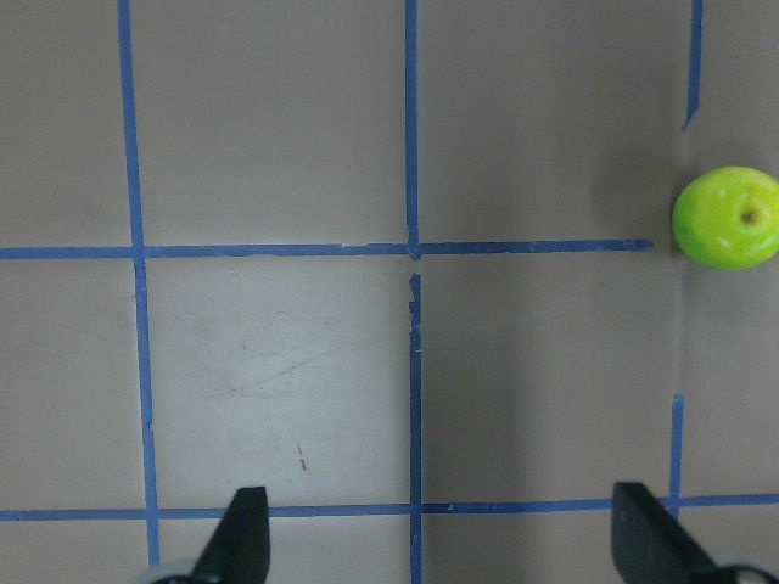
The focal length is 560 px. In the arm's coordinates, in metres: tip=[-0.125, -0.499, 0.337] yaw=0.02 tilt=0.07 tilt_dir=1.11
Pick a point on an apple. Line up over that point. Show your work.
Apple: at (726, 212)
Spot straight below the gripper: (398, 337)
Offset right in the picture ~ 0.257 m
Offset up in the picture ~ 0.102 m
Picture right, in the arm's axes = (cos(yaw), sin(yaw)) = (cos(0.02), sin(0.02)) = (1.000, 0.020)
Picture up, in the arm's axes = (-sin(yaw), cos(yaw)) = (-0.020, 1.000)
Move = offset right * picture right + offset up * picture up = 0.257 * (1.000, 0.020) + 0.102 * (-0.020, 1.000) = (0.255, 0.107) m
New position = tip + move = (-0.125, -0.499) + (0.255, 0.107) = (0.130, -0.392) m
Distance to move = sqrt(0.255**2 + 0.107**2) = 0.277 m
Lined up before the move (within 0.02 m)? 0.277 >= 0.02, so no
